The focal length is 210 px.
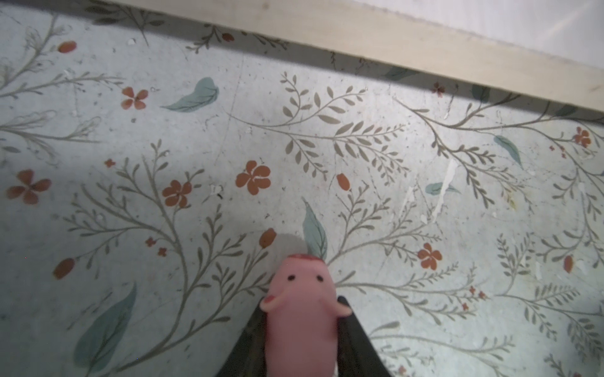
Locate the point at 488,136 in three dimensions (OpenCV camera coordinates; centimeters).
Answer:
(12.5, -3.3, 14.2)

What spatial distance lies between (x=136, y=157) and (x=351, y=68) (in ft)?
0.41

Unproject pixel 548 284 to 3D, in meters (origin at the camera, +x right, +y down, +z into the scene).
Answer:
(0.152, 0.055, 0.131)

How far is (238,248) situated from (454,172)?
13.4cm

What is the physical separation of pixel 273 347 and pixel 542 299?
164 mm

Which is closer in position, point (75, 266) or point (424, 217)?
point (75, 266)

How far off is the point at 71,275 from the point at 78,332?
21 millimetres

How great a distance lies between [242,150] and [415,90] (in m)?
0.12

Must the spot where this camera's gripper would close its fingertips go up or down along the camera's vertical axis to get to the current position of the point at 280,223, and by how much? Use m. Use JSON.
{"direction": "up", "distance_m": 0.034}

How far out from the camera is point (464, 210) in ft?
0.42

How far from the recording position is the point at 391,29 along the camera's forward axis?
62 mm

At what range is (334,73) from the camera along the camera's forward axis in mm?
128

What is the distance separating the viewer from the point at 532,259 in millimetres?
132

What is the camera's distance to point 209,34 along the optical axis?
0.385 ft

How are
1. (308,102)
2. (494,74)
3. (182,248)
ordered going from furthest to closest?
(308,102) > (182,248) > (494,74)

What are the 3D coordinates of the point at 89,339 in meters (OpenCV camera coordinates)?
(-0.085, 0.056, 0.084)

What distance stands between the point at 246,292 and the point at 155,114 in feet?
0.30

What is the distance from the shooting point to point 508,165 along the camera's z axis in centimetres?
14.1

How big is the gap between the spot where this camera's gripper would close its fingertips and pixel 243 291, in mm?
27

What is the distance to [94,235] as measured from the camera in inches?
3.59

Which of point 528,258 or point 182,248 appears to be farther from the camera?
point 528,258

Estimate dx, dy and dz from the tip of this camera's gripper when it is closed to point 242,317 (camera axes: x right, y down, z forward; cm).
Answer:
(-2.6, 0.4, 0.2)

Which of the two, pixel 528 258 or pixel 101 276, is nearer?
pixel 101 276

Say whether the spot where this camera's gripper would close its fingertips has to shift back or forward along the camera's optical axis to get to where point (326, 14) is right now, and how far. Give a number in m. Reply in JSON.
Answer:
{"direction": "back", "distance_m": 0.035}

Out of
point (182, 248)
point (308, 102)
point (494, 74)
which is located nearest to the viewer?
point (494, 74)

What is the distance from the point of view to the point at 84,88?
10.1cm

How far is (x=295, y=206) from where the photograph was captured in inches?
4.32
